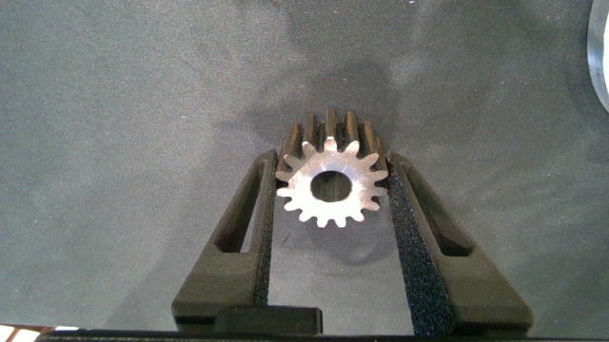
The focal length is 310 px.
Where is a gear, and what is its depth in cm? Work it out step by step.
Location: (339, 155)
Opposite edges: (277, 168), (386, 168)
Size in the image = 386 - 277 = 109 px
Real size: about 4.0 cm
Depth = focal length * real size / size in the image = 310 * 4.0 / 109 = 11.4 cm
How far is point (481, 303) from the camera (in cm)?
6.5
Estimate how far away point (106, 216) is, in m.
0.16
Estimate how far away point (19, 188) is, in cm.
15.4
